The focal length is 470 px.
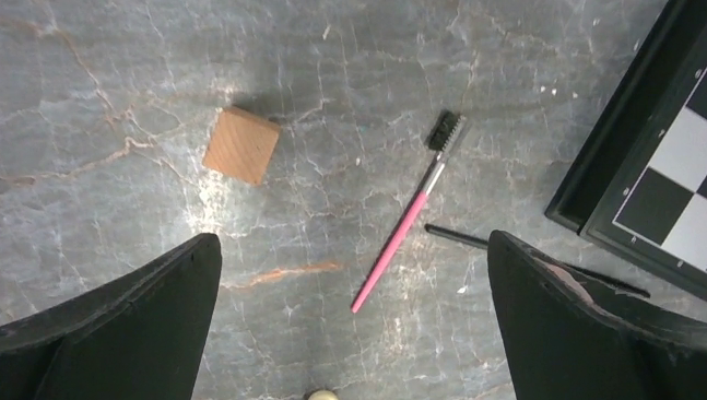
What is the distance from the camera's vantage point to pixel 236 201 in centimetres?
26.8

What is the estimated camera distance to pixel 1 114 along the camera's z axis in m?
0.242

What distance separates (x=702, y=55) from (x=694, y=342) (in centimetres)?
23.9

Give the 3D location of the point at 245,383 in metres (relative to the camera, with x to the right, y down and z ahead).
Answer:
(-0.067, 0.114, 0.299)

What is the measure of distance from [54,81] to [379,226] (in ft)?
0.626

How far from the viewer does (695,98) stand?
244 mm

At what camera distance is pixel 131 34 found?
0.783ft

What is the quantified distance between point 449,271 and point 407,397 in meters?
0.092

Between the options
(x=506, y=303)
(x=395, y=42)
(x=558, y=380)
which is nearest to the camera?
(x=558, y=380)

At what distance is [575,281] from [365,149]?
180 millimetres

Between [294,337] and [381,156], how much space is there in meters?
0.124

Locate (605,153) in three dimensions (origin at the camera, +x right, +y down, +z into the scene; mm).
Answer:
(145, -27, 267)

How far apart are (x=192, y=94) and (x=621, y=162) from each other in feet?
0.761

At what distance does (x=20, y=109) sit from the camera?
0.242m

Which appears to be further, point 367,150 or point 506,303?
point 367,150

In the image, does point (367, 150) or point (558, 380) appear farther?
point (367, 150)

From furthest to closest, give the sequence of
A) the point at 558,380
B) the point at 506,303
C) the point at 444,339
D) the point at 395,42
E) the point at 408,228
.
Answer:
the point at 444,339, the point at 408,228, the point at 395,42, the point at 506,303, the point at 558,380

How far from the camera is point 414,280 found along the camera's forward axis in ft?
0.964

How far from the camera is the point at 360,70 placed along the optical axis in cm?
25.7

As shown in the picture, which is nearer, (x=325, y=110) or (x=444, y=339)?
(x=325, y=110)

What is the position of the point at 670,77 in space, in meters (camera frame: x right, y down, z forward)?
(0.167, -0.065, 0.242)

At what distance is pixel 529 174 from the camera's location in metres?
0.284

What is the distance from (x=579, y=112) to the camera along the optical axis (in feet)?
0.912
